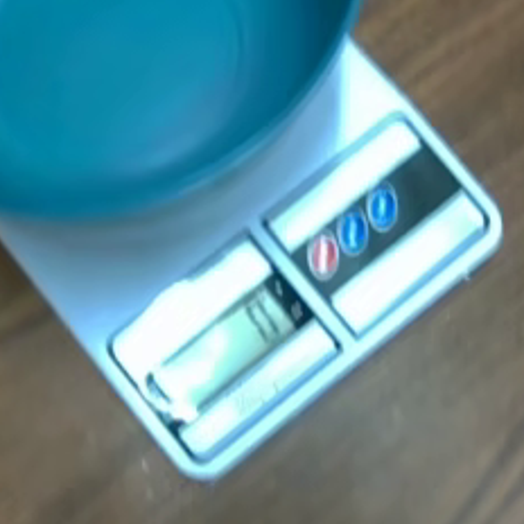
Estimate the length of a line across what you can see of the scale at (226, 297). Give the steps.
Real size ≈ 15.3 cm
Opposite edges: (90, 358), (410, 104)
Size in pixels = √((410 − 90)² + (358 − 104)²) = 409 px
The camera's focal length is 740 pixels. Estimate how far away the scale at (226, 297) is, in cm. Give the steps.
Distance from the camera = focal length × real size ÷ size in pixels = 740 × 15.3 ÷ 409 = 27.7 cm
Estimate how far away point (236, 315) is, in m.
0.268
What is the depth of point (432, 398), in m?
0.276
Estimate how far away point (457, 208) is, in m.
0.272
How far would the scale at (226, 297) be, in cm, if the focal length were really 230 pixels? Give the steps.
Distance from the camera = focal length × real size ÷ size in pixels = 230 × 15.3 ÷ 409 = 8.6 cm
